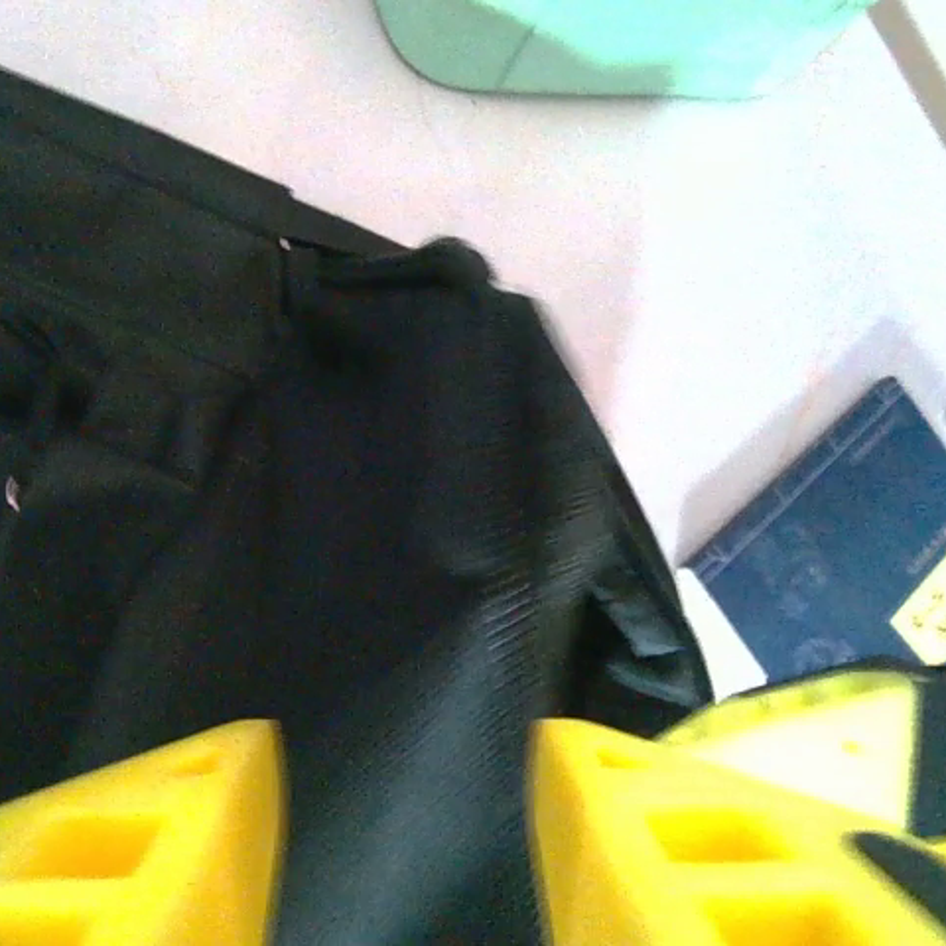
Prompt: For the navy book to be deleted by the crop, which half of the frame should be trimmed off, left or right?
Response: right

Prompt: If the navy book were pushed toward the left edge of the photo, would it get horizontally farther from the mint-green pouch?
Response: no

